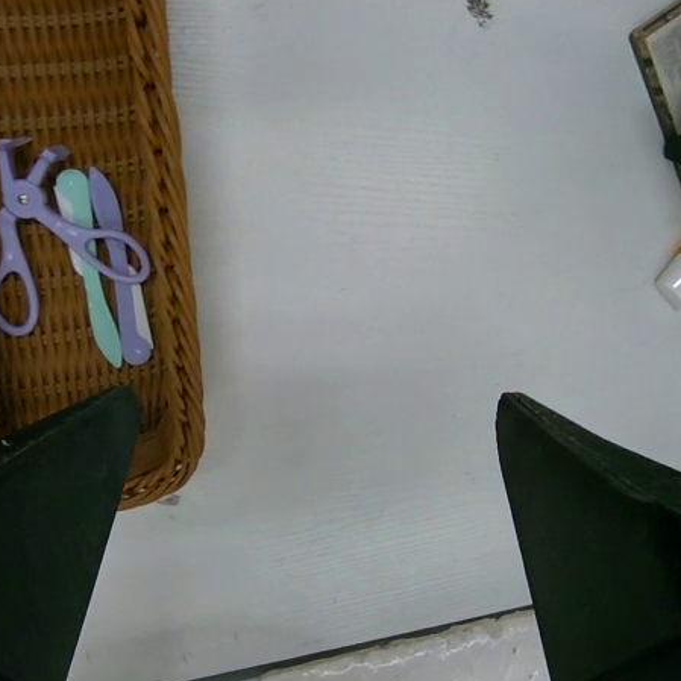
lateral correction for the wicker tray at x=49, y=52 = Left.
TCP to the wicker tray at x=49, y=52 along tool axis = 20.8 cm.
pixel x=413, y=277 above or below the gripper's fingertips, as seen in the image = Above.
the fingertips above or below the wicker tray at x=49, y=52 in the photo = Below.
